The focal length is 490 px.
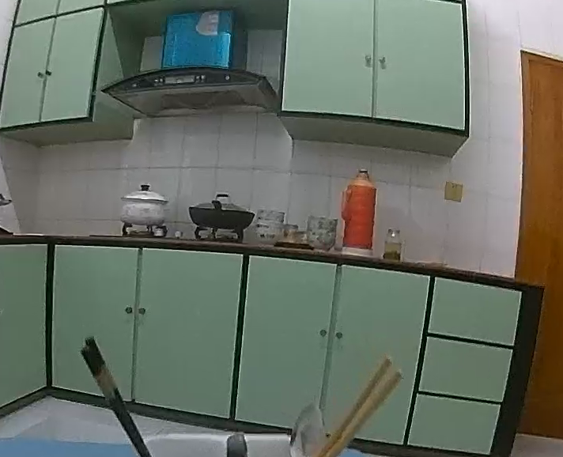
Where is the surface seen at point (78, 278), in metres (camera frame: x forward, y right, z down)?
(2.054, -0.912, 0.197)

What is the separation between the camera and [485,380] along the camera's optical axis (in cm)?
173.1

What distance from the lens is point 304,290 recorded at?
187.6 centimetres

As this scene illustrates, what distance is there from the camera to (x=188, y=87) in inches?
83.50

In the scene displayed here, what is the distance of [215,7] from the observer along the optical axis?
89.13 inches

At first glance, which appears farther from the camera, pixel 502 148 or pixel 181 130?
pixel 181 130

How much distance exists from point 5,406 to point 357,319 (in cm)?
153.4

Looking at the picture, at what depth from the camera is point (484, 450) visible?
5.609 ft

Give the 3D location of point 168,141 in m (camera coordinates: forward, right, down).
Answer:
(2.585, -0.596, -0.491)

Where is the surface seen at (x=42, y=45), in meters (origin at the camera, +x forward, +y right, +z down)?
(2.273, -1.220, -1.070)

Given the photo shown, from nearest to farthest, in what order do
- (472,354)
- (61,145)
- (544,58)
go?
(472,354), (544,58), (61,145)

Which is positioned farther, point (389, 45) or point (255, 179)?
point (255, 179)

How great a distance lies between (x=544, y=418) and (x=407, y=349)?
44.31 inches

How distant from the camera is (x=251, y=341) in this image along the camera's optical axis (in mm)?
1905

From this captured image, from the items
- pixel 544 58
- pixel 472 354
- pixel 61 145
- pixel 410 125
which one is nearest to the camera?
pixel 472 354

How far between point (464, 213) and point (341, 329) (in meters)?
0.952

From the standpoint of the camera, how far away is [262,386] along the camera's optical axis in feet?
6.187

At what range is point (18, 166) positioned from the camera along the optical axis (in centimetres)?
253.5

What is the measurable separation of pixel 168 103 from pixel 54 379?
4.906 feet

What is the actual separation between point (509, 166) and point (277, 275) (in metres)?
1.346

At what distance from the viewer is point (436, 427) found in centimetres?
175.2

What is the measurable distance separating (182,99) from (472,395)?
1.878m
